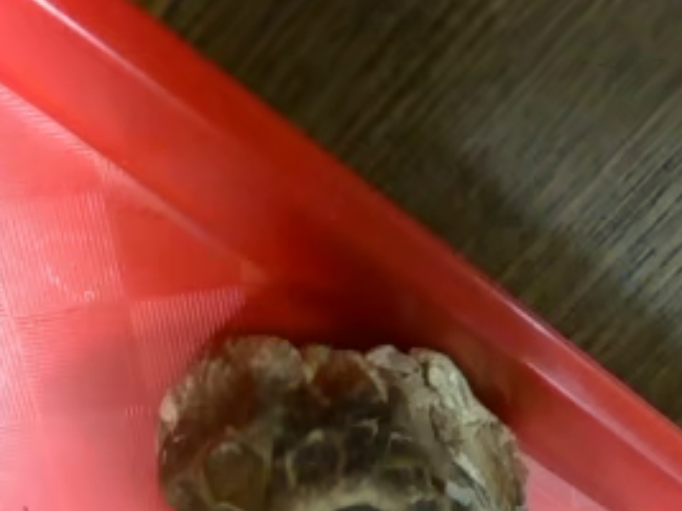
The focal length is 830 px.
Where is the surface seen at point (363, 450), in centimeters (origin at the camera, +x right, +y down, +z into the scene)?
(0.2, 1.8, 7.4)

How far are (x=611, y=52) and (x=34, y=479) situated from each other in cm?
7.8

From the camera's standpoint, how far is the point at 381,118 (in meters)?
0.086

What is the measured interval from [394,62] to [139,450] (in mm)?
51

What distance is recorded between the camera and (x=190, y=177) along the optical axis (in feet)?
0.267

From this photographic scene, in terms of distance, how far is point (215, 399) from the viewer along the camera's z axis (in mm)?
83

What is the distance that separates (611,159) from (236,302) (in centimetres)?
4.4

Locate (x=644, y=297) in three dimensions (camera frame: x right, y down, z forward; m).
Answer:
(0.036, 0.005, 0.097)

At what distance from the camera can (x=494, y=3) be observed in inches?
3.27

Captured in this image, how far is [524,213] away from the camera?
91 millimetres

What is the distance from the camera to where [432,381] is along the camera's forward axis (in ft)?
0.266

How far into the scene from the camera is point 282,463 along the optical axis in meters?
0.076

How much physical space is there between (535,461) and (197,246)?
0.158ft

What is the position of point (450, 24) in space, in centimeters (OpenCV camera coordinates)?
(1.1, -2.3, 8.3)

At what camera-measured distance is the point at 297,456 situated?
75 mm

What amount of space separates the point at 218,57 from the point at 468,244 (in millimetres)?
33

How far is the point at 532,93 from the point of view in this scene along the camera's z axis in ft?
0.285

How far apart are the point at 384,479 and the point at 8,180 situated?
1.80 inches
